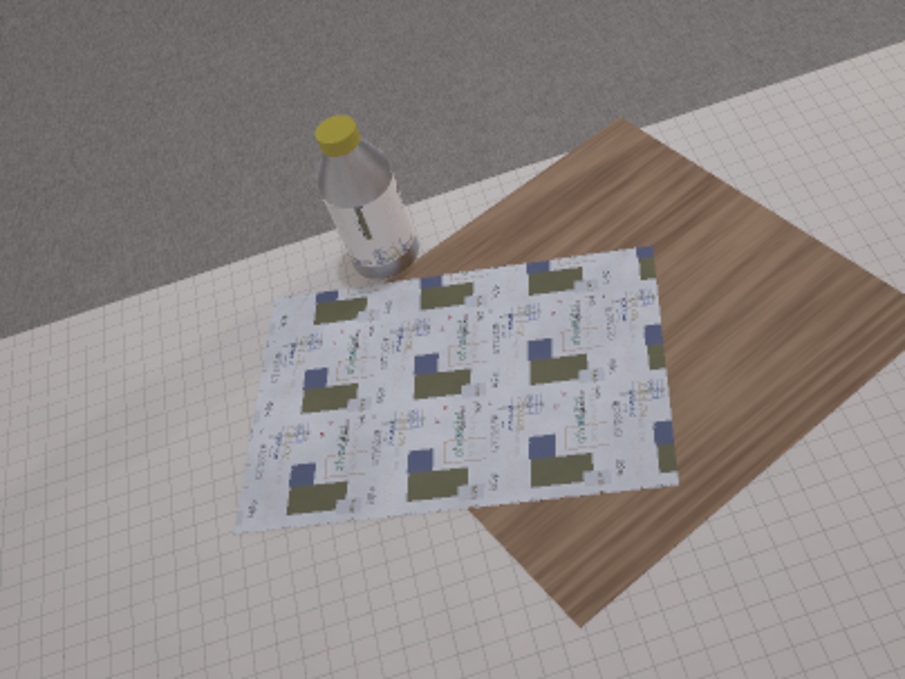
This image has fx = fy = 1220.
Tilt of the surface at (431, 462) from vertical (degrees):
90 degrees
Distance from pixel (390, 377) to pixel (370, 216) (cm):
12.0 cm
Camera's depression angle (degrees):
48 degrees
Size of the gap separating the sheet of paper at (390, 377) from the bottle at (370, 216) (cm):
0.5 cm
